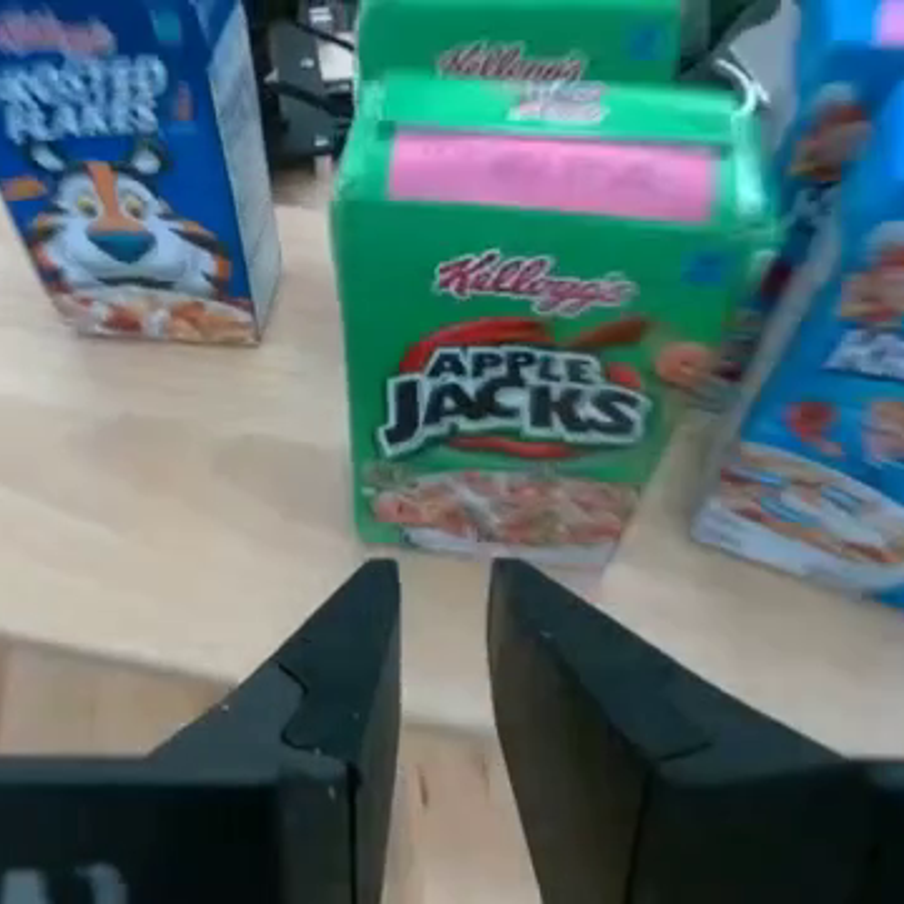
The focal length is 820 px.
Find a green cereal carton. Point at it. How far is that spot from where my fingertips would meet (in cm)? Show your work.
Where the fingertips would meet: at (442, 595), depth ≈ 10.9 cm
Green cereal carton: at (551, 212), depth ≈ 13.7 cm
Ahead = object depth − fingertip depth = 13.7 − 10.9 = 2.8 cm
Right of the fingertips ≈ 2.1 cm
Down from the fingertips ≈ -6.0 cm
Straight-line distance = √(ahead² + right² + down²) = √(2.8² + 2.1² + (-6.0)²) = 6.9 cm
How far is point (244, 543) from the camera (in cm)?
23.8
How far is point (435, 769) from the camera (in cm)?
34.6
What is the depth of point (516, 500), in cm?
20.7
